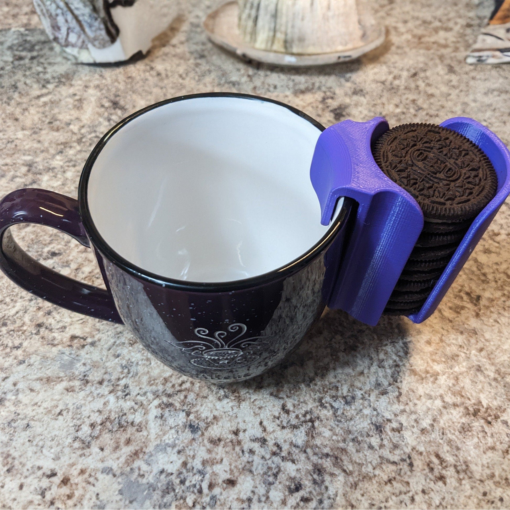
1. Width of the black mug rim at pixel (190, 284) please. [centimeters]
approximately 9.8 cm
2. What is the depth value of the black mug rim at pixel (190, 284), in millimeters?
approximately 277 mm
